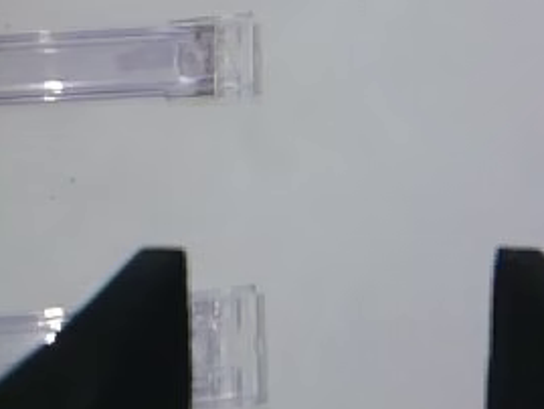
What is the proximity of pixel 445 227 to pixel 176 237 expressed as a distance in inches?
3.84

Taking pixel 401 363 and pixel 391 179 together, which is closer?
pixel 401 363

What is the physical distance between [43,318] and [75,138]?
0.245ft

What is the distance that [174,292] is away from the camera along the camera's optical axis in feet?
0.362

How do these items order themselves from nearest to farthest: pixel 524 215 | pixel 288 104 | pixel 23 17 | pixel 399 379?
pixel 399 379 < pixel 524 215 < pixel 288 104 < pixel 23 17

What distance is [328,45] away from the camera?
1.329 feet

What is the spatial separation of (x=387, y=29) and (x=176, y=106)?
0.094m

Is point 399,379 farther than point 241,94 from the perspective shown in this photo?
No

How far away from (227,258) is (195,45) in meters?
0.101

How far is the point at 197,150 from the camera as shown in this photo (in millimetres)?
382

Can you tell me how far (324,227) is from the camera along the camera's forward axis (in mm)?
361

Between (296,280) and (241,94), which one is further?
(241,94)

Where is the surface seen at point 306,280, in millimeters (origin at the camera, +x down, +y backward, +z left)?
(26, -350, -12)

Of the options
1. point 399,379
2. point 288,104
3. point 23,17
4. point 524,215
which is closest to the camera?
point 399,379

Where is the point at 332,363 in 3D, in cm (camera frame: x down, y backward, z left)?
(5.2, -33.4, -2.0)

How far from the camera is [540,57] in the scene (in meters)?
0.395

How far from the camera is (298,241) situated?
359mm

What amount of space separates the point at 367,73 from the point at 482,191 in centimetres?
7.0

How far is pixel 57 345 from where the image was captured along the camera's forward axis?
0.096m

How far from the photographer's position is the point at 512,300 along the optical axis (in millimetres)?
105

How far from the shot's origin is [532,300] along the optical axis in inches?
3.96

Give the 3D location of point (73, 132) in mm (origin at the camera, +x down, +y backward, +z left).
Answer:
(-28, -390, 77)
